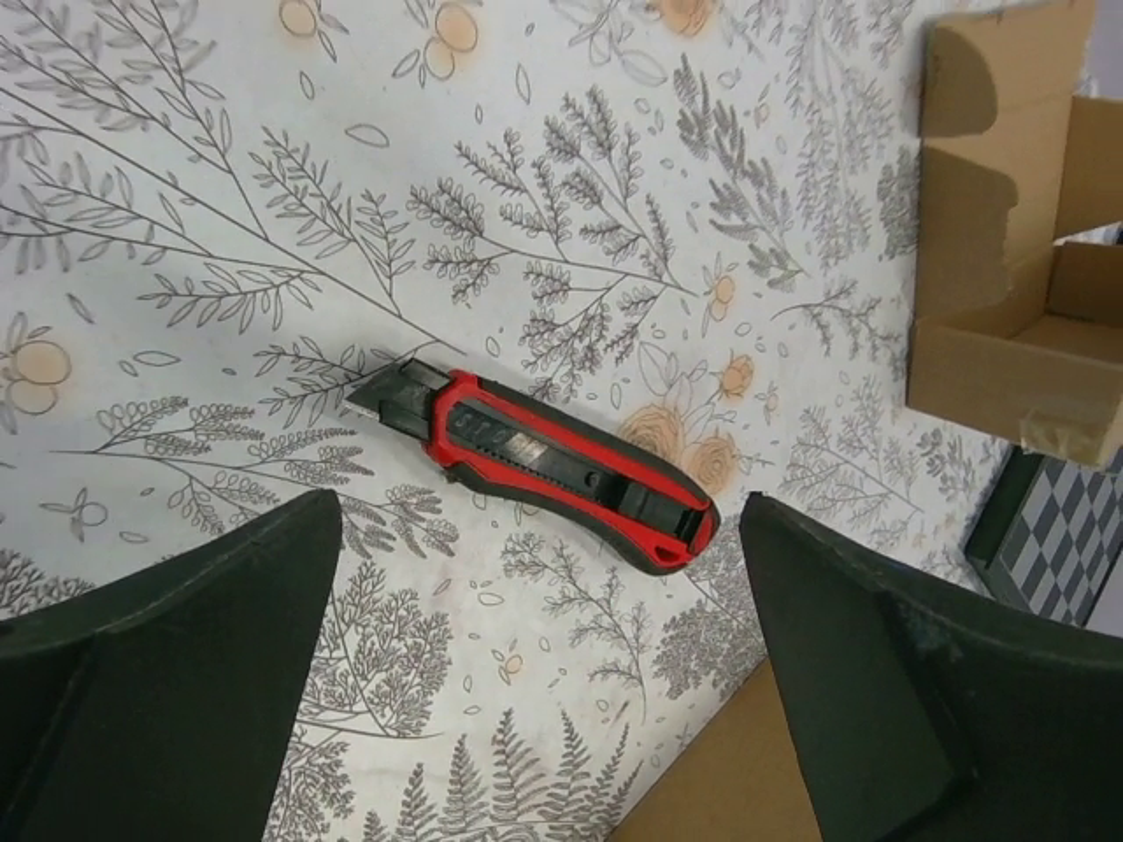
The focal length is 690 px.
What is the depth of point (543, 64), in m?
0.200
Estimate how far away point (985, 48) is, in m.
0.319
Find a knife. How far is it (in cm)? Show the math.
Location: (553, 465)
Endpoints: (516, 499), (559, 409)
Size in pixels = sqrt((559 - 516)^2 + (499 - 409)^2) = 100 px
Real size: about 3.1 cm
Depth = focal length * real size / size in pixels = 690 * 3.1 / 100 = 21.4 cm
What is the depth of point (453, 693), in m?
0.238
